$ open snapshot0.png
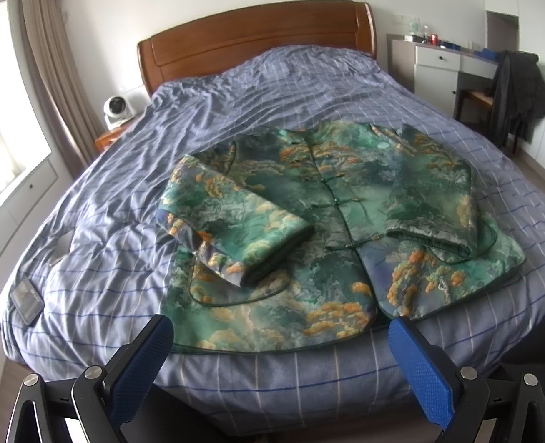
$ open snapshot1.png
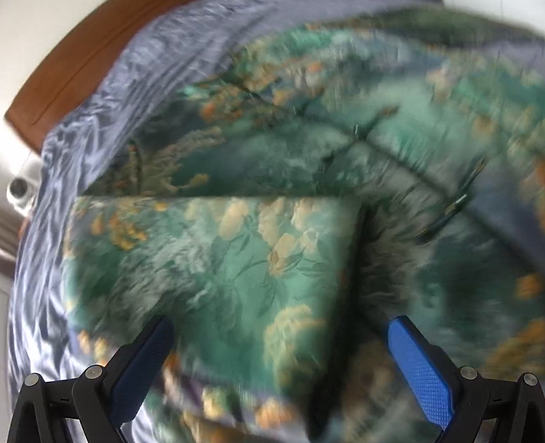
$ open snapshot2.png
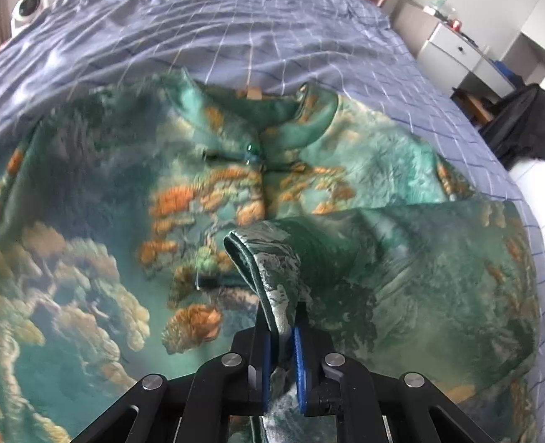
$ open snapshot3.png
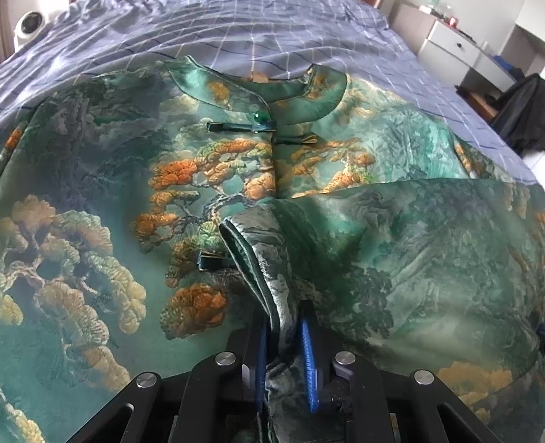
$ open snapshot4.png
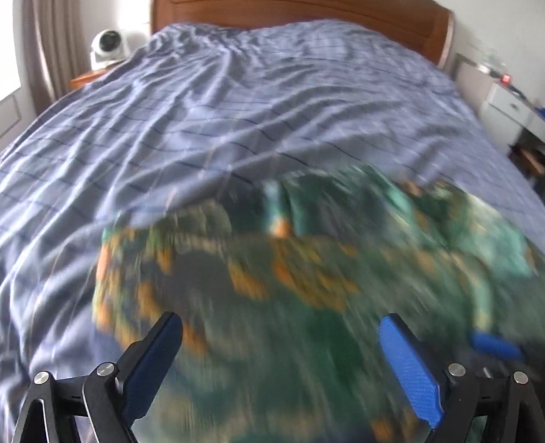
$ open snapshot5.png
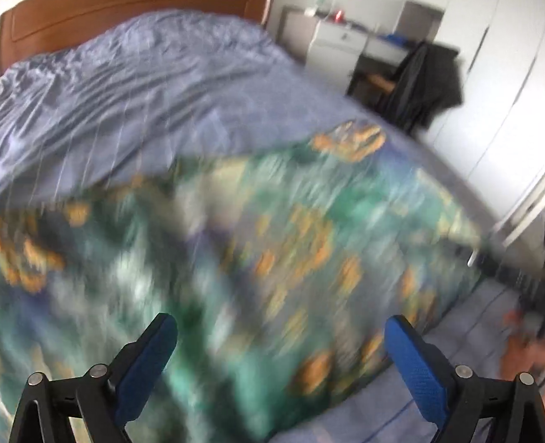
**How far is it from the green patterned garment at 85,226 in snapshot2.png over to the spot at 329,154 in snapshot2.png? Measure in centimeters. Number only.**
18.7

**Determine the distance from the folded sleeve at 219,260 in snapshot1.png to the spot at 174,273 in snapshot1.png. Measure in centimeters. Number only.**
3.8

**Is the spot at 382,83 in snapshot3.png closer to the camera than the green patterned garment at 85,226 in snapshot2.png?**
no

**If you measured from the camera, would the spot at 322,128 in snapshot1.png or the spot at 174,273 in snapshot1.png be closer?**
spot at 174,273 in snapshot1.png

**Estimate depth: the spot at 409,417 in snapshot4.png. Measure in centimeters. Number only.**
10.7

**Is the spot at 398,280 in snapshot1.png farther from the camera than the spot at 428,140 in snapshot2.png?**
no

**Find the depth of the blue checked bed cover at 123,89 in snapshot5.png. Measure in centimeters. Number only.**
57.5

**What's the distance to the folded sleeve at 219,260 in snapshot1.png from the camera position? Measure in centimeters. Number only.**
16.5

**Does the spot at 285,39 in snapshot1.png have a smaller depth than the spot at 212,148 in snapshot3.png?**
no

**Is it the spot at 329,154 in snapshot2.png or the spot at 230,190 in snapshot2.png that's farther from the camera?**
spot at 329,154 in snapshot2.png

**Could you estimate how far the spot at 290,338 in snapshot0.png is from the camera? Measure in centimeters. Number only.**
27.4

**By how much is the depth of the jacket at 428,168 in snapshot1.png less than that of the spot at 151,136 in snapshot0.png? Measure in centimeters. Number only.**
84.7

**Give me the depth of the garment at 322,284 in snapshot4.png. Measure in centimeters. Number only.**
17.3

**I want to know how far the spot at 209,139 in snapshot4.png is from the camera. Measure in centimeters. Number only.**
35.9

